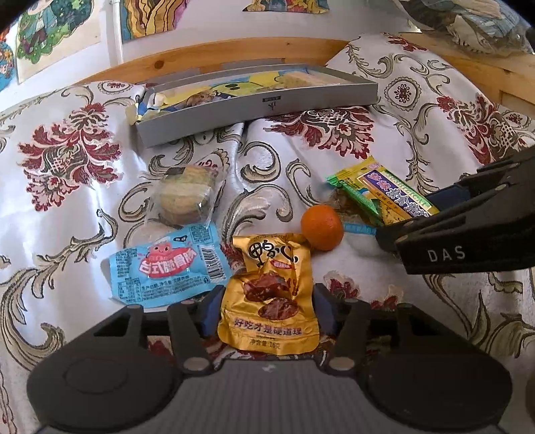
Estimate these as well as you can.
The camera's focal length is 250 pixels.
Q1. To reach the shallow grey box at (359, 91), does the gold meat-snack packet at (268, 314) need to go left or right, judging by the image?
A1. right

Q2. Is the light-blue packet at (177, 267) sitting left or right of the gold meat-snack packet at (268, 314) in the photo?
A2. left

Q3. Compared to the patterned cloth at (75, 189), does the light-blue packet at (177, 267) lie to the left or the right in this wrist-camera image?
A3. right

Q4. So if the small orange at (322, 226) were to go to where the patterned cloth at (75, 189) is, what's that move in the camera's left/right, up/down and forward/back? Report lengths in mm. Positive means right and down and forward.
A4. (-243, -41, 12)

Q5. If the patterned cloth at (75, 189) were slid to the gold meat-snack packet at (268, 314), which way would it move in the image, down or up?
A5. down

Q6. Can you tell me if the small orange at (322, 226) is too wide for a gripper that opens to 10 millimeters? Yes or no?
A6. Yes.

Q7. When the shallow grey box at (359, 91) is moved over to the gold meat-snack packet at (268, 314), does it end up farther from the camera or closer to it?
A7. closer

Q8. Destination is the shallow grey box at (359, 91). Moving the light-blue packet at (177, 267) there: closer to the camera or farther from the camera?
A8. farther

